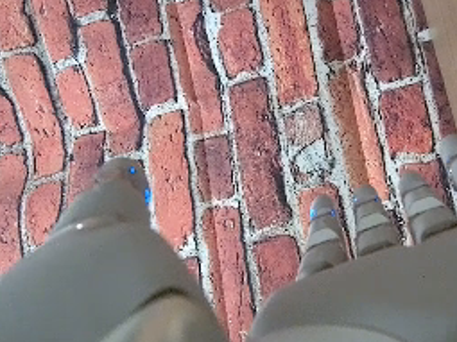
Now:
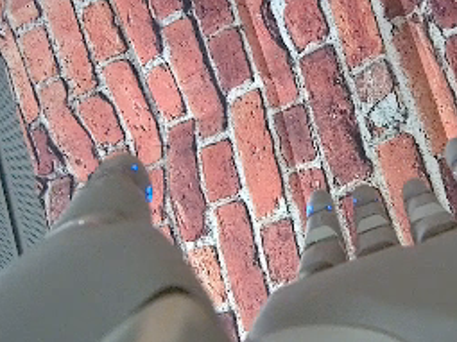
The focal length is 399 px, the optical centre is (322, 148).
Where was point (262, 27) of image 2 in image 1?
[193, 46]
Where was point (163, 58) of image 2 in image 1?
[78, 60]
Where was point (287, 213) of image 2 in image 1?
[195, 252]
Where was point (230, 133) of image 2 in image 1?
[144, 154]
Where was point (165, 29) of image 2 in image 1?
[83, 29]
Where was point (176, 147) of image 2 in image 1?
[81, 160]
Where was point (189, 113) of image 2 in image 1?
[100, 125]
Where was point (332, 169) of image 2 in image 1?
[249, 210]
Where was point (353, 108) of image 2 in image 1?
[279, 149]
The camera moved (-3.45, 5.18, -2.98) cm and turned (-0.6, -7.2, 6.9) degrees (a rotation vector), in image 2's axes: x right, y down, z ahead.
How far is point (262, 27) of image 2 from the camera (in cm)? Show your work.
Match in image 1: (193, 46)
Lens distortion: small, but non-square pixels can throw off triangulation
Depth: about 63.2 cm
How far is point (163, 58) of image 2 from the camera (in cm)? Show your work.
Match in image 1: (78, 60)
Lens distortion: small, but non-square pixels can throw off triangulation
Depth: about 67.5 cm
